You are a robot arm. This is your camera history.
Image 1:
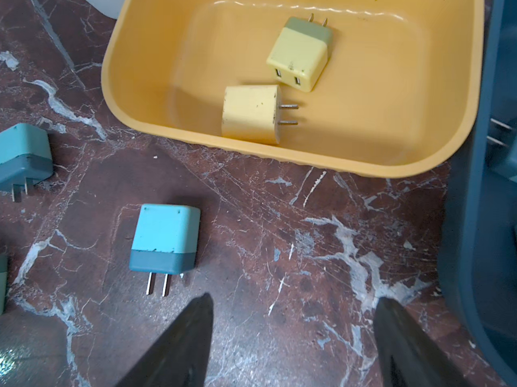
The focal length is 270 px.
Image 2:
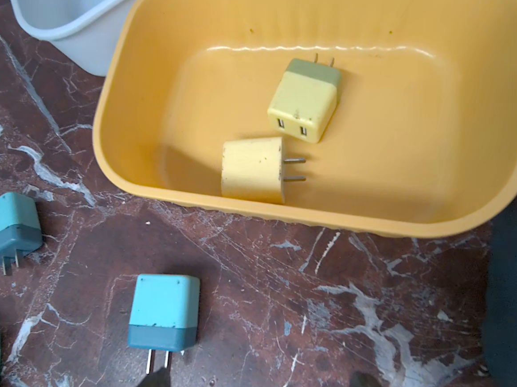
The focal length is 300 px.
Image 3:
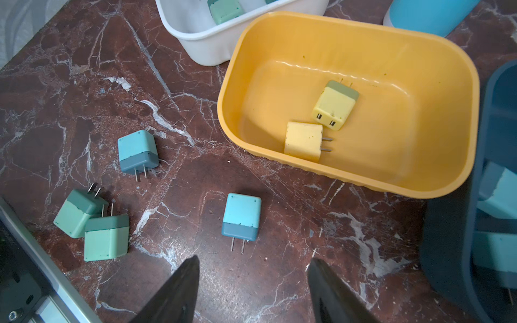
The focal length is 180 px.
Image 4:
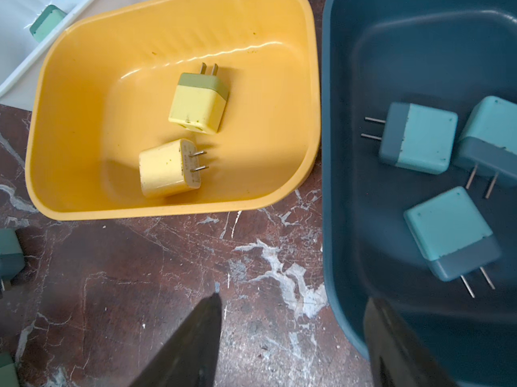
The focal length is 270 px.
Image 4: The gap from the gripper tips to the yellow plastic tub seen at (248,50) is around 22.7 centimeters.
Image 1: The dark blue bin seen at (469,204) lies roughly 10.4 centimeters from the fingertips.
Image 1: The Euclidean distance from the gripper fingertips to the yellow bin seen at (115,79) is 18.9 centimeters.
